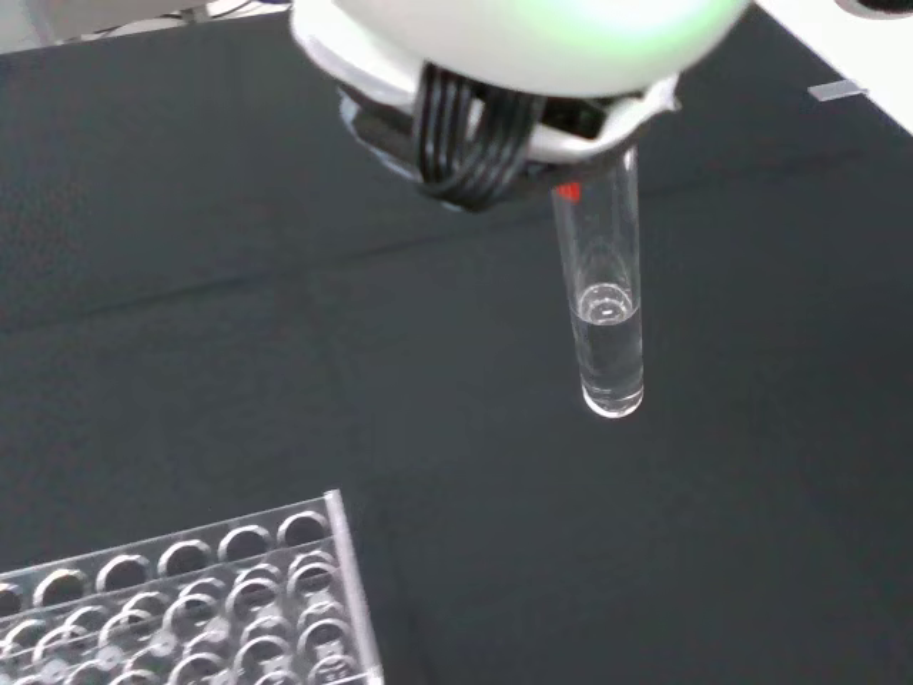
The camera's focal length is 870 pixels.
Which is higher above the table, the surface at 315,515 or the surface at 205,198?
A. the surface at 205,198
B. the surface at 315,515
B.
